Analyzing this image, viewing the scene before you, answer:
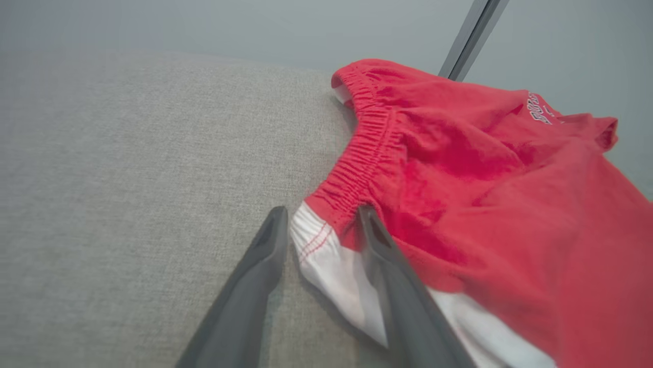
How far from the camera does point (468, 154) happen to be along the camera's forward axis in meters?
0.152

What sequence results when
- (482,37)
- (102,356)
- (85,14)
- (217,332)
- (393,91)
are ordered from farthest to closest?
(482,37) > (85,14) > (393,91) > (102,356) > (217,332)

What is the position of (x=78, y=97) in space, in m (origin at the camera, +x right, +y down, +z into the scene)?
(-0.179, -0.058, 0.175)

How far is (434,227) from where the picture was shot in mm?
113

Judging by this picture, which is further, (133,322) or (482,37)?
(482,37)

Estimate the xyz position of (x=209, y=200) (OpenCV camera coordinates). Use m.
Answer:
(-0.058, 0.011, 0.127)

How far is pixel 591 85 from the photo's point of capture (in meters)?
0.560

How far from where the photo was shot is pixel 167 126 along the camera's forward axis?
16.2 cm

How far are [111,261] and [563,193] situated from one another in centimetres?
21.5

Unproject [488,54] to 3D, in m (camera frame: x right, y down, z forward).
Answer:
(0.347, -0.261, 0.522)

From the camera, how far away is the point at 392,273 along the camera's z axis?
7.4cm

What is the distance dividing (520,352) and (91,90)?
0.968 ft

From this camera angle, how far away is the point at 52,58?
0.218 meters

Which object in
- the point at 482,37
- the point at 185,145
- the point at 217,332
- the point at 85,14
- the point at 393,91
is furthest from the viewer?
the point at 482,37

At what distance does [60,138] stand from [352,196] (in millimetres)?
175

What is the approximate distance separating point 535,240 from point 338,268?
3.26 inches

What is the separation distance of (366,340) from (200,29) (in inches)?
21.30

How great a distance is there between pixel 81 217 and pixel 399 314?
0.140 meters

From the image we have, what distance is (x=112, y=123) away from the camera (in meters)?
0.157

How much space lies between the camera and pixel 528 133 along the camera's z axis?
0.195 meters

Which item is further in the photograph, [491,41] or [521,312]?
[491,41]

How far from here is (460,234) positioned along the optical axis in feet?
0.356

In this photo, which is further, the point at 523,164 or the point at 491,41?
the point at 491,41
